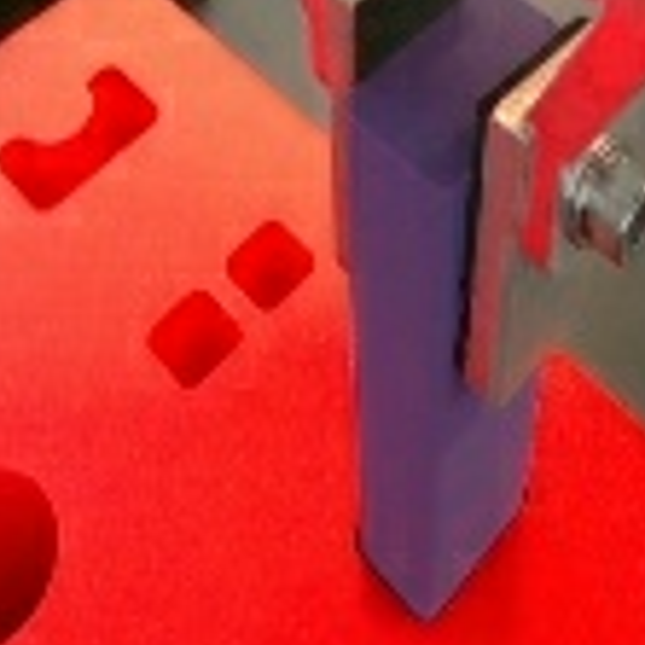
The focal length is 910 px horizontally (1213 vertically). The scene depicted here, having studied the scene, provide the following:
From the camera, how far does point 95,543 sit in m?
0.198

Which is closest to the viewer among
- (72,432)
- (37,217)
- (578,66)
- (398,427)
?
(578,66)

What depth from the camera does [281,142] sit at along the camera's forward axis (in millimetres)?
255

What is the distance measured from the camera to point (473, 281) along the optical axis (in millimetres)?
129

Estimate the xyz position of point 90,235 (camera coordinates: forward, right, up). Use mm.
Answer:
(244, -60, 16)

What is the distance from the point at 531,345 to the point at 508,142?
0.100 ft

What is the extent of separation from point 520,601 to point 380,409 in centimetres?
5.0

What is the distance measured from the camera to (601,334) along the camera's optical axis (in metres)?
0.277

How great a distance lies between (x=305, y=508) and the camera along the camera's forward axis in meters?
0.198

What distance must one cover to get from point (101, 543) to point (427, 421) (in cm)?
8.5

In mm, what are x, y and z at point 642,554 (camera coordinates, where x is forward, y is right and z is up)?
(186, 68, -37)

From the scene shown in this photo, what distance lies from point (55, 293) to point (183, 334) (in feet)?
0.107

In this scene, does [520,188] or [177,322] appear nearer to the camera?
[520,188]

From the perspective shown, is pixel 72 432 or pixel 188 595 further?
pixel 72 432

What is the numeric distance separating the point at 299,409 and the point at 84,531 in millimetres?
52

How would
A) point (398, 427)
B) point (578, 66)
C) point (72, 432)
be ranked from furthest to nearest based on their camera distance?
point (72, 432)
point (398, 427)
point (578, 66)

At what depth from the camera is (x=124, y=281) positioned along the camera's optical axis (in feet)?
0.770

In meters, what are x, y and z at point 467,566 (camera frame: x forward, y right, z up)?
(0.183, 0.030, -0.038)

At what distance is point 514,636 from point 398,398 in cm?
5.4

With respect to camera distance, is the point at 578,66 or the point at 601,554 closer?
the point at 578,66

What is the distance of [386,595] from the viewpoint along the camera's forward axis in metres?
0.186

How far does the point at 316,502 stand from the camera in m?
0.198

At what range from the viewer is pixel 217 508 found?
0.656 ft
